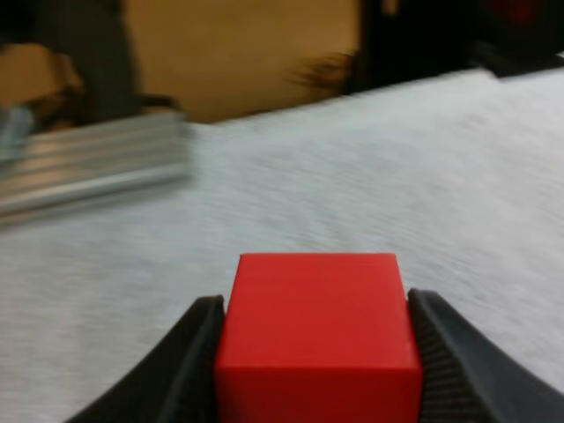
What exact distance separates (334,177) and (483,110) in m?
0.119

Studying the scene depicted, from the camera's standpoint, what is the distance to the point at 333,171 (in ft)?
1.034

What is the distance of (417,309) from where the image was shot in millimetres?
116

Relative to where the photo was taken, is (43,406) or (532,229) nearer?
(43,406)

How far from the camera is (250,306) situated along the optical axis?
0.122 metres

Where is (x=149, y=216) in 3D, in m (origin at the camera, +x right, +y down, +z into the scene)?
(-0.077, -0.002, 0.299)

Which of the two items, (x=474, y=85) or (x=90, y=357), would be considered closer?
(x=90, y=357)

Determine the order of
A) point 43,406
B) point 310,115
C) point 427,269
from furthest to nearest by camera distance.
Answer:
point 310,115 > point 427,269 > point 43,406

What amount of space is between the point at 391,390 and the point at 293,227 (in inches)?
6.87

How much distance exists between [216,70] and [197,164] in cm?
147.1

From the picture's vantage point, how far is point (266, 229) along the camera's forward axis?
28.1 cm

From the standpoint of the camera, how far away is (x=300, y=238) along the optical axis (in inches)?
10.73

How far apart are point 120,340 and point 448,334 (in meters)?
0.169

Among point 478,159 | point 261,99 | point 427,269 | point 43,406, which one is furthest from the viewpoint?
point 261,99

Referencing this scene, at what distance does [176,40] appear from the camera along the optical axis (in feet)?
5.646

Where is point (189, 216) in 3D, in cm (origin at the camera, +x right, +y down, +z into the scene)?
(-5.4, -0.2, 29.5)

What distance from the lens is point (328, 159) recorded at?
1.065ft

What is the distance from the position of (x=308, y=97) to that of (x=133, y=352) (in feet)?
5.267

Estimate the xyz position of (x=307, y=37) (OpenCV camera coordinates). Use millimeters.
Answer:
(65, -607, 1792)

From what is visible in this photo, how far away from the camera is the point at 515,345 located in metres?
0.214

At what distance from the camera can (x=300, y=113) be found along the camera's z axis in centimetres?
37.2

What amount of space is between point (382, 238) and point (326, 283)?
5.59 inches
